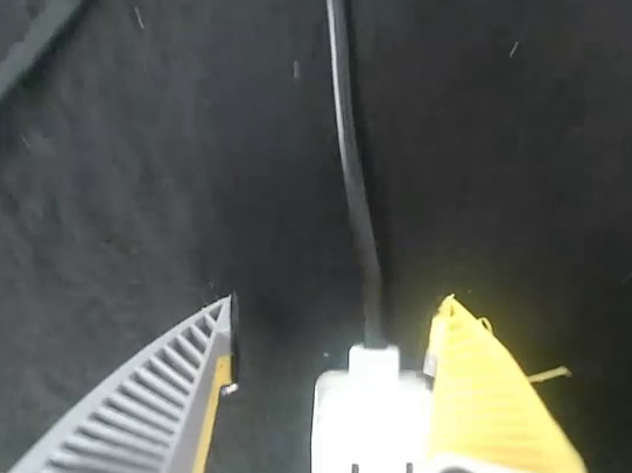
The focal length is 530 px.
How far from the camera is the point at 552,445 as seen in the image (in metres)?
0.08

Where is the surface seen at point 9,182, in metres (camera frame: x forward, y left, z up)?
(0.125, 0.074, 0.013)

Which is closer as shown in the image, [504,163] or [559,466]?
[559,466]

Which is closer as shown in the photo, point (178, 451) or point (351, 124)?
point (178, 451)

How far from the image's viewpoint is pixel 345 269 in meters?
0.13

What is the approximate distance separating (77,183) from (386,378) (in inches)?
3.36

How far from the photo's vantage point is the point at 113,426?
0.278 ft

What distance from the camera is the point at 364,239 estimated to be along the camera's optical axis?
0.13 meters

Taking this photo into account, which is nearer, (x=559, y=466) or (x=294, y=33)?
(x=559, y=466)

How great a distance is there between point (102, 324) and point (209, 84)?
0.212 feet

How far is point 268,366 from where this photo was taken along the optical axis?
0.13 metres

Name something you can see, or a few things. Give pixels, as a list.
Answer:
- outlet socket (367,457)

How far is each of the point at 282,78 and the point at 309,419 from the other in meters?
0.09

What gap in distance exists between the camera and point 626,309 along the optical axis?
0.14m

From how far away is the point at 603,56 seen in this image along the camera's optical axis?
0.438ft

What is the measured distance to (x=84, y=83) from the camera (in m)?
0.12

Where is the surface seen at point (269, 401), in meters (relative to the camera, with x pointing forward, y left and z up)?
(0.134, 0.012, -0.042)
